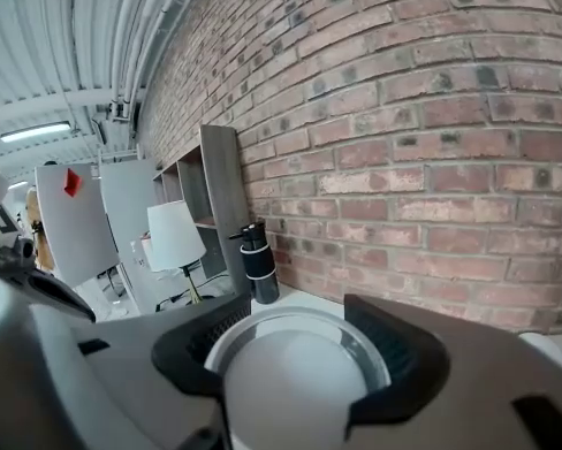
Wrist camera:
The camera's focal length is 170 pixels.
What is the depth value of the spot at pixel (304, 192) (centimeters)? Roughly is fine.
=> Roughly 45 cm from the viewpoint.
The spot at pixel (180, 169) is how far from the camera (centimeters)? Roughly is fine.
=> Maybe 66 cm.
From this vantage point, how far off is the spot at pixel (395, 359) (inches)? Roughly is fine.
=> It's about 3 in away.
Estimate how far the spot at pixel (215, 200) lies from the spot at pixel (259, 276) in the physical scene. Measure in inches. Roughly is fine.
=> 11 in or so.
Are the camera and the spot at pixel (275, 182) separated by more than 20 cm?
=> Yes.
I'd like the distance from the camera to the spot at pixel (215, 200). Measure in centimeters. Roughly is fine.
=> 53 cm or so.
